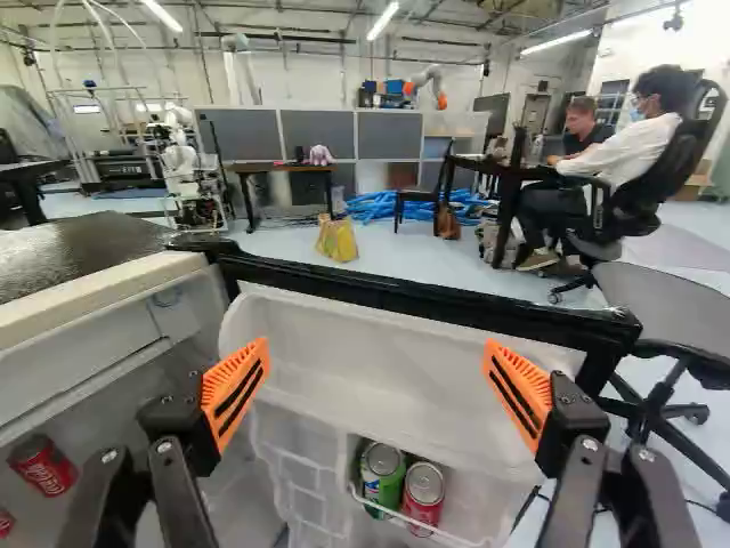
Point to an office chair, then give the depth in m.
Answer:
(674, 314), 0.694 m

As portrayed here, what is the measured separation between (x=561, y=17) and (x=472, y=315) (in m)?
8.876

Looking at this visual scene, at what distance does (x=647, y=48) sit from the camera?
4487mm

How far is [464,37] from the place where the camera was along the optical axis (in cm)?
662.1

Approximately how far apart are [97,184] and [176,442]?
6243mm

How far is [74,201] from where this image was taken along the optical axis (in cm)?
406.1

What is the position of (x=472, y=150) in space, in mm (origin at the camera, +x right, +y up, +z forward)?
(1330, 1849, 3711)

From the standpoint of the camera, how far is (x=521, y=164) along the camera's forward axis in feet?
6.350

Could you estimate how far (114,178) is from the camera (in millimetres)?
4270

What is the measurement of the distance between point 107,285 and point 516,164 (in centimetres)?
225.8

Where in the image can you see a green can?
[382,474]

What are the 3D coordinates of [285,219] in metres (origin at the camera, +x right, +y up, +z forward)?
(-1.123, 0.817, 3.400)

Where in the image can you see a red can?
(423, 494)

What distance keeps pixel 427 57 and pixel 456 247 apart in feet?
22.516

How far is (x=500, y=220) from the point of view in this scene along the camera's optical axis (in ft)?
6.757

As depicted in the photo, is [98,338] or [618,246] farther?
[618,246]

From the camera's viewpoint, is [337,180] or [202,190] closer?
[202,190]

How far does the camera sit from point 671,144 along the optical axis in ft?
4.128

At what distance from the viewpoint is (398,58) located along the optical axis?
6685 mm

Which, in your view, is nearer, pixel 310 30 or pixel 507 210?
pixel 507 210
